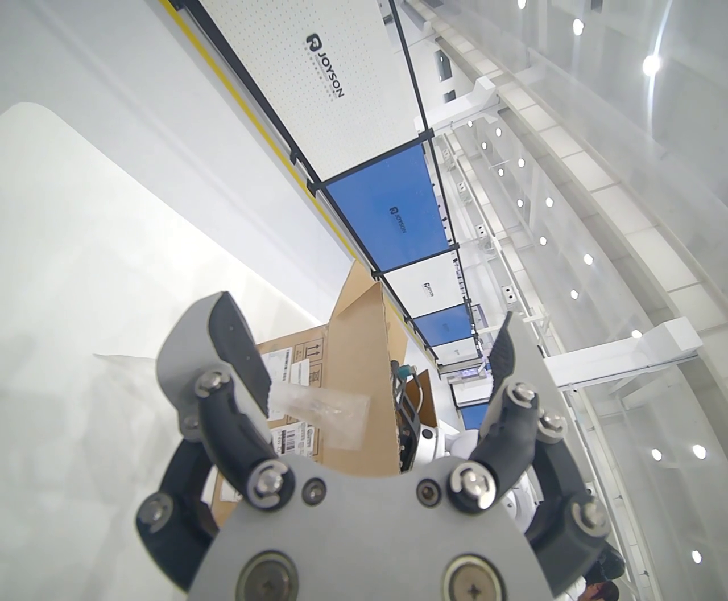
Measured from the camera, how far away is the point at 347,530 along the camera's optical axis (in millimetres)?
51

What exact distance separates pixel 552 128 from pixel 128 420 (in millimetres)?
7514

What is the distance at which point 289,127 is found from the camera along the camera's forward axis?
206.5cm

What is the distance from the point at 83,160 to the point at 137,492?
14.37 inches

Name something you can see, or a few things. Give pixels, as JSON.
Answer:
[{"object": "clear scrap", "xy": [321, 407]}]

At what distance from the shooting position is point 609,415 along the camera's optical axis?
5586mm

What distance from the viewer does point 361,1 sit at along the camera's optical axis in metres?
1.505

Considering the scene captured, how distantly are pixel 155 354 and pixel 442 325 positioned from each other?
4716mm

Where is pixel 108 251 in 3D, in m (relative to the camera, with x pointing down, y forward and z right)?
(-0.055, 0.291, -0.296)

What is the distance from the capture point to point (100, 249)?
0.927 feet

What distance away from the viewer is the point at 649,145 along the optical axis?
387.9cm

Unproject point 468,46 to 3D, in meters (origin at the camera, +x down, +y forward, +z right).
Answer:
(-6.149, 6.223, 2.321)

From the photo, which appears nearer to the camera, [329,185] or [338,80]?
[338,80]

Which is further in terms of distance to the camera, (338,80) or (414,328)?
(414,328)

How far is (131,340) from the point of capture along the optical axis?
0.948 ft

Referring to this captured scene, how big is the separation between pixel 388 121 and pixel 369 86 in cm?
27.6

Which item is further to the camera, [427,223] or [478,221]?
[478,221]

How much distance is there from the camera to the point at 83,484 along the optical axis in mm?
215
